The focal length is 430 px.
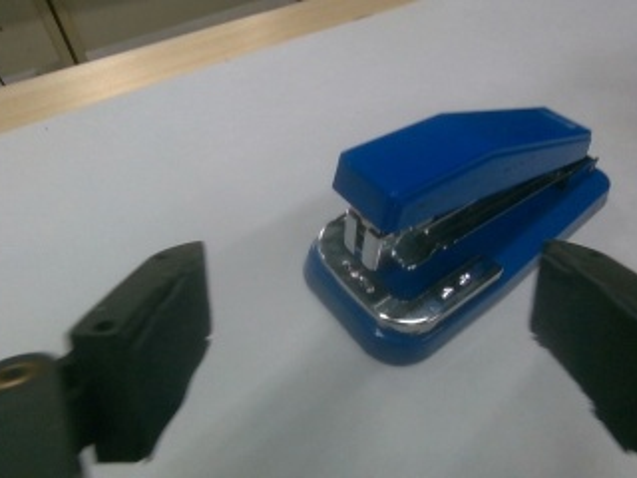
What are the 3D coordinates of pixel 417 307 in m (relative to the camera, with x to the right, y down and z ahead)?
(0.031, 0.021, 0.134)

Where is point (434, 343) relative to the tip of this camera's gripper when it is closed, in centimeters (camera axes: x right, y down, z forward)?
(2.5, 2.6, 2.5)

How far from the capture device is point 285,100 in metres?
0.243

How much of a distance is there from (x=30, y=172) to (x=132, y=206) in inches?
2.29

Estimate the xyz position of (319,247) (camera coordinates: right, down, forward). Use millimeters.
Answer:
(0, 3, 151)

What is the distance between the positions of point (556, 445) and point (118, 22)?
4.702 ft

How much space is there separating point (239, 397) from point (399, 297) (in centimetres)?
5.8

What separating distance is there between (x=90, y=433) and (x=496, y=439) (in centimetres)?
10.8

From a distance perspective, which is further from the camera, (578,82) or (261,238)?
(578,82)

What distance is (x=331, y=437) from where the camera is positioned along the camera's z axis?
12.5 cm

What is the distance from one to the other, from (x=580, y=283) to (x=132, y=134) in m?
0.213

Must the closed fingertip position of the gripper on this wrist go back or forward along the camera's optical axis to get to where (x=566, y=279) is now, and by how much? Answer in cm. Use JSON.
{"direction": "back", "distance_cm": 3.0}

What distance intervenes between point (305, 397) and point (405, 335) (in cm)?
3.6

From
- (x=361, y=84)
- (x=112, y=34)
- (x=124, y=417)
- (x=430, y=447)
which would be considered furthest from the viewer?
(x=112, y=34)

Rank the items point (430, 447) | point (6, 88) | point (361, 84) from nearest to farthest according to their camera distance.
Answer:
point (430, 447), point (361, 84), point (6, 88)

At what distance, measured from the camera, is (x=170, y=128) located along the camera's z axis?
0.226 meters

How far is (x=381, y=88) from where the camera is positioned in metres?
0.252

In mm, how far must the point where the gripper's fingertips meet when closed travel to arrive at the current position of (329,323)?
43

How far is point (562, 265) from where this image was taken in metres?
0.085

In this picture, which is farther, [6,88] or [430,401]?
[6,88]

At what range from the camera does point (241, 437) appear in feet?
0.410

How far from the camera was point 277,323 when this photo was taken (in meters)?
0.149

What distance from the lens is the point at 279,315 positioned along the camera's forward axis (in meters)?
0.151

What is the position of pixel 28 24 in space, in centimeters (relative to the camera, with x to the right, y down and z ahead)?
(-72.3, -53.5, 108.9)

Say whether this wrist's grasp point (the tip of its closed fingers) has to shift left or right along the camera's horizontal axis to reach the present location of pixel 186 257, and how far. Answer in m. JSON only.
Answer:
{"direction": "left", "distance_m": 0.039}

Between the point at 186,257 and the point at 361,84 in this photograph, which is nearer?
the point at 186,257

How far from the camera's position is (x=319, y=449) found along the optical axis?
123mm
